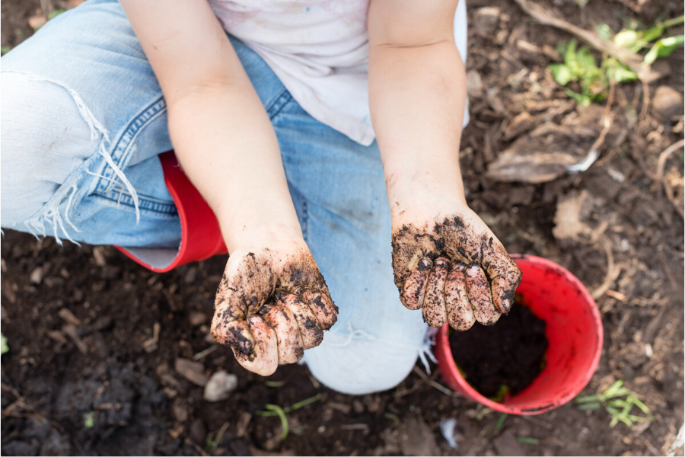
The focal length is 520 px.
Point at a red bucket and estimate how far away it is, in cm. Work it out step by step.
Location: (560, 334)
Edge pixels: (493, 409), (583, 286)
Span in the image = sqrt((583 - 493)**2 + (409 - 286)**2) = 152 px
Real span ~ 12.8 cm
Depth = focal length * real span / span in the image = 520 * 12.8 / 152 = 43.8 cm
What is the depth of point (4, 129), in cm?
31.0
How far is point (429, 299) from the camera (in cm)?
29.5
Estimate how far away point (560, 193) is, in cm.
50.7
